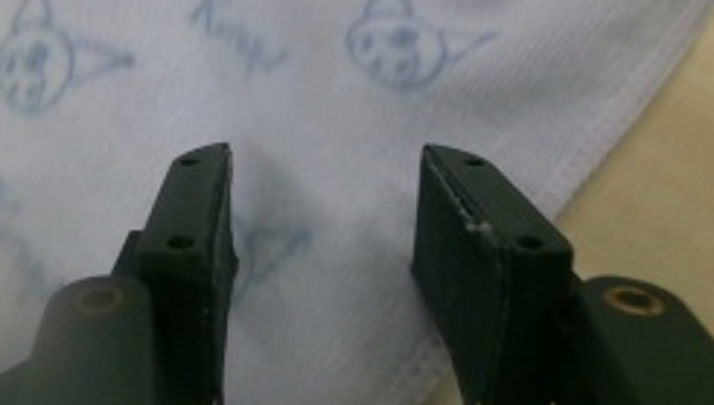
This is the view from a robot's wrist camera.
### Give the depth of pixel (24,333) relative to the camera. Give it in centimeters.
Looks like 10.3 centimeters.

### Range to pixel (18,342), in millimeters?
Maybe 102 millimeters.

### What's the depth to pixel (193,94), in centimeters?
It's 12.9 centimeters away.

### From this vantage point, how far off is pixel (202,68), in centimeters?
About 13.1 centimeters from the camera.

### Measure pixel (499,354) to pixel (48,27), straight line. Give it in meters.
Estimated: 0.119 meters.

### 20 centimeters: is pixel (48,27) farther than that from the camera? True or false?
false

